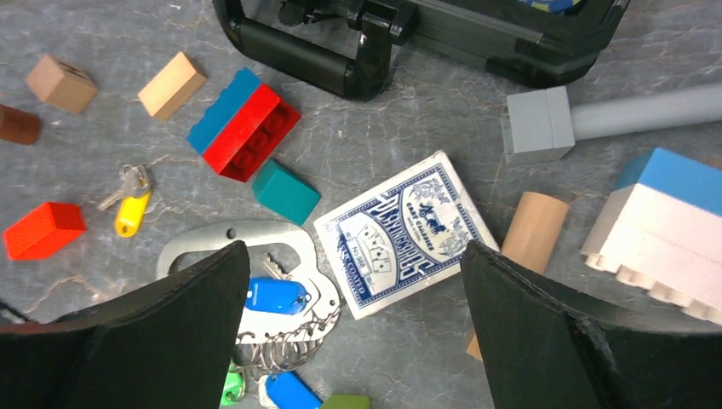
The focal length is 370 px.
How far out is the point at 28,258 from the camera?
0.293m

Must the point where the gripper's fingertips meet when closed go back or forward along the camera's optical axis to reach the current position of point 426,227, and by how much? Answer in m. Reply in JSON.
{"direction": "forward", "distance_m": 0.058}

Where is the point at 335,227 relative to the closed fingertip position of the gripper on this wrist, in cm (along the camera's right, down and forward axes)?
(-1.3, -0.4, 7.3)

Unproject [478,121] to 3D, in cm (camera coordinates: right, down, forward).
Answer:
(7.3, -5.1, 22.4)

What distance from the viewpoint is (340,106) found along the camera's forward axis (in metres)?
0.250

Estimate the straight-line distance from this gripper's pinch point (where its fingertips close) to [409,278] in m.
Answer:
0.069

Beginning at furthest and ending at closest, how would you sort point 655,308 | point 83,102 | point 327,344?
1. point 83,102
2. point 327,344
3. point 655,308

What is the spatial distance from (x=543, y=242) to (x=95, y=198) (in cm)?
33.2

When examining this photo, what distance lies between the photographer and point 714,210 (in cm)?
16.2

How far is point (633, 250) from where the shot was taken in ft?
0.554

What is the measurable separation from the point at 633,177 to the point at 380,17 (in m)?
0.152

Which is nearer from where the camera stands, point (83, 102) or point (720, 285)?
point (720, 285)

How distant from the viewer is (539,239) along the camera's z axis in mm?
189

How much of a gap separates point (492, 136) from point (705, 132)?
10.6 centimetres

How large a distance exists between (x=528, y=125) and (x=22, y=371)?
20.1 cm

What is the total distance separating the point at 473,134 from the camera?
0.224 metres

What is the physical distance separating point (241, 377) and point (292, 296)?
2.58 inches

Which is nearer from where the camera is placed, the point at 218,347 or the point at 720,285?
the point at 218,347

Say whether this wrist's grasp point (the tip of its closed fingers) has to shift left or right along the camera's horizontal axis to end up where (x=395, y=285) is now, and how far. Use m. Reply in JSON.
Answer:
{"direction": "right", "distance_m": 0.022}

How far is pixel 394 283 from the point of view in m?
0.208

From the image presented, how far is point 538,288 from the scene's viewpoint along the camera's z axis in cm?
9.3

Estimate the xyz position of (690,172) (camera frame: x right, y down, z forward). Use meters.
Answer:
(0.151, -0.015, 0.167)

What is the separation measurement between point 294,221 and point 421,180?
3.52 inches

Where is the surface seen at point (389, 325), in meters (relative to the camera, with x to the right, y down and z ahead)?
(0.019, 0.073, 0.225)

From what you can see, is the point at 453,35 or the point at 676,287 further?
the point at 453,35

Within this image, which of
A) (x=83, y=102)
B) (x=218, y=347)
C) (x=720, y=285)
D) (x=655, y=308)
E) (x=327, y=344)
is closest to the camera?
(x=218, y=347)

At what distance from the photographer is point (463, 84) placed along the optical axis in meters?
0.229
